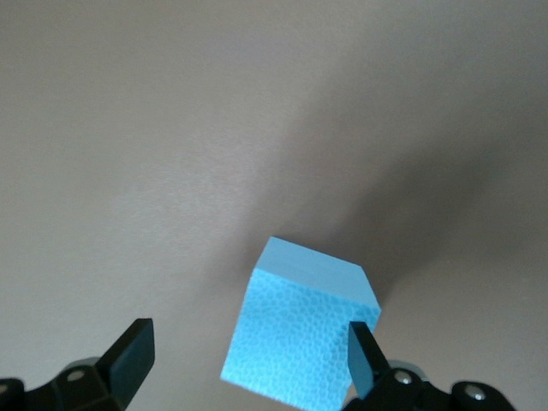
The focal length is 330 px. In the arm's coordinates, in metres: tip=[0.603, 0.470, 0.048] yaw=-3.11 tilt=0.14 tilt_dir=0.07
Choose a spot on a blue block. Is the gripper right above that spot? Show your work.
Blue block: pixel (300, 338)
Spot straight below the gripper: (254, 327)
Gap right in the image ≈ 0.023 m
Gap up in the image ≈ 0.001 m
Image right, in the arm's axes = (cos(yaw), sin(yaw)) = (cos(-3.11), sin(-3.11)) = (-1.000, -0.032)
Image up, in the arm's axes = (-sin(yaw), cos(yaw)) = (0.032, -1.000)
Move = gap right × image right + gap up × image up = 0.023 × (-1.000, -0.032) + 0.001 × (0.032, -1.000) = (-0.023, -0.002) m
New position = tip + move = (0.603, 0.470) + (-0.023, -0.002) = (0.580, 0.468) m
Length of the move = √((-0.023)² + (-0.002)²) = 0.023 m
Lined up (within 0.02 m)? 0.023 ≥ 0.02, so no
